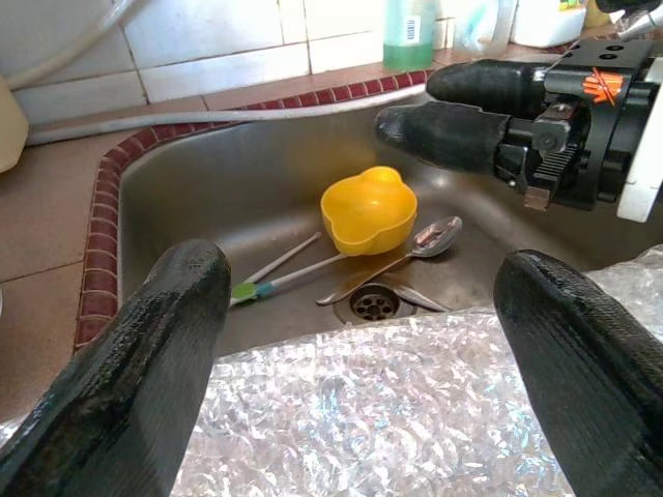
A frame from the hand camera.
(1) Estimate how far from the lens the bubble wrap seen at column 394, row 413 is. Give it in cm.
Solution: 12.6 centimetres
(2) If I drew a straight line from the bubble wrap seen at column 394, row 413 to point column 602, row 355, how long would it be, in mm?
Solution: 73 millimetres
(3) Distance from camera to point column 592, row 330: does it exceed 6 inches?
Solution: No
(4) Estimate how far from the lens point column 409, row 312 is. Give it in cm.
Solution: 42.2 centimetres
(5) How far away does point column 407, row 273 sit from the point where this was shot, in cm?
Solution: 46.0 centimetres
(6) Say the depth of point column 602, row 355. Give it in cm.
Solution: 6.6 centimetres
